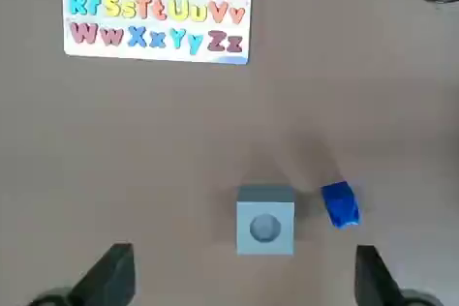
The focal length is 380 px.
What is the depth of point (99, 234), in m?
0.677
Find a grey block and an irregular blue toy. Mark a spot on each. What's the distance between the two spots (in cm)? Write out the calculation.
Grey block: pixel (266, 206), depth ≈ 58.8 cm
Irregular blue toy: pixel (339, 197), depth ≈ 61.4 cm
Difference across the image ≈ 11.9 cm
Depth difference = 61.4 - 58.8 = 2.6 cm
Straight-line distance = sqrt(difference across the image^2 + depth difference^2) = sqrt(11.9^2 + 2.6^2) = 12.2 cm
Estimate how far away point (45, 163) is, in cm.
65.0
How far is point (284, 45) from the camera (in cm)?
61.2
